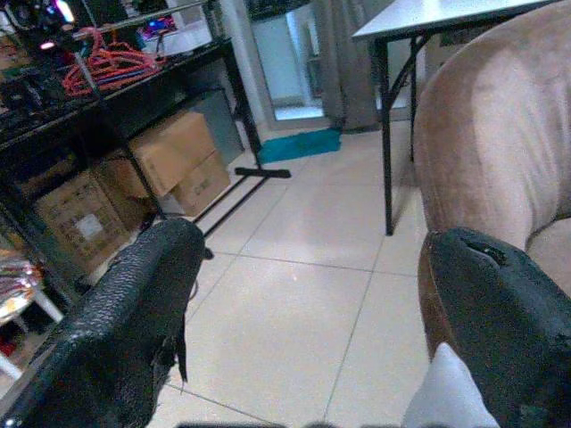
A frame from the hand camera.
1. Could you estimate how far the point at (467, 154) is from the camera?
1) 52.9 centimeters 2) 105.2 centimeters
1) 52.9 centimeters
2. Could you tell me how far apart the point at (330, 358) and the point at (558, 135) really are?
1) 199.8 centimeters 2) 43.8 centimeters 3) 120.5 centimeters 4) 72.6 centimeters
4) 72.6 centimeters
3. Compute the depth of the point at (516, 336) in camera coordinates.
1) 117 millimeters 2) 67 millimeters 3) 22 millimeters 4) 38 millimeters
2) 67 millimeters
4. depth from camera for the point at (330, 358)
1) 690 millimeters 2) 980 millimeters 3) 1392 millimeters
2) 980 millimeters
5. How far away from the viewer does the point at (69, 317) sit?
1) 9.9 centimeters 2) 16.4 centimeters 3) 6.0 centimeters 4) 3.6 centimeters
3) 6.0 centimeters
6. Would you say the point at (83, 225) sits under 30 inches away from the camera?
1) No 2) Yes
1) No
